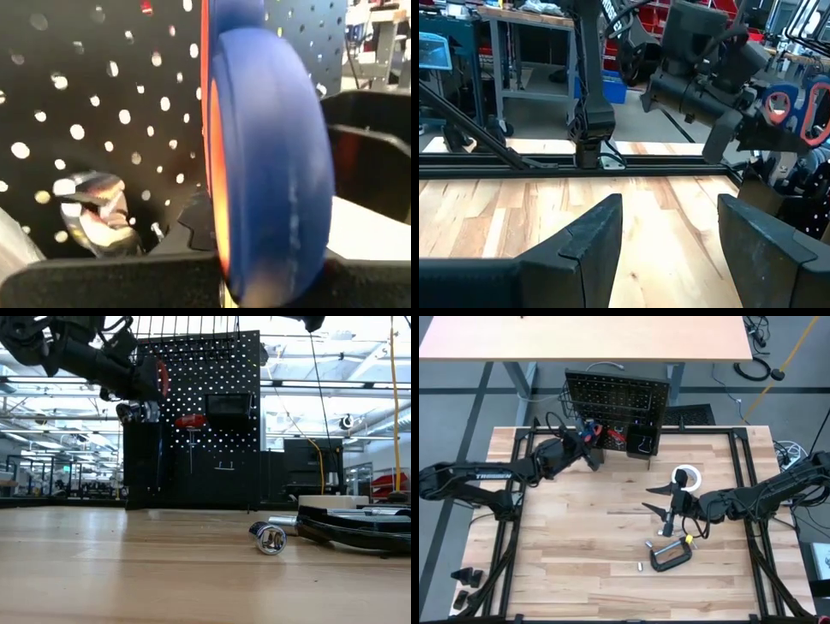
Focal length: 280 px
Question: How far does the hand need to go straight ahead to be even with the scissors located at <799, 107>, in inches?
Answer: 8.7 inches

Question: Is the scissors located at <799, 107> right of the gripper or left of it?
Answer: right

